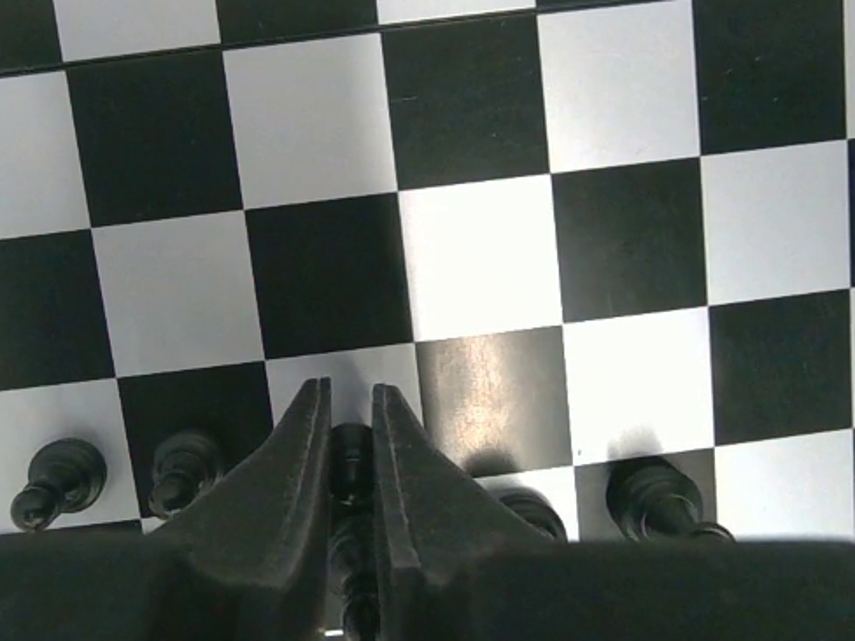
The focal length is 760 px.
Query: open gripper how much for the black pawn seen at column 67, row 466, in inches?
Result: around 0.8 in
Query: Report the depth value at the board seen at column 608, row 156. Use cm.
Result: around 15.5 cm
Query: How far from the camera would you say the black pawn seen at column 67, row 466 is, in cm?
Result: around 15.4 cm
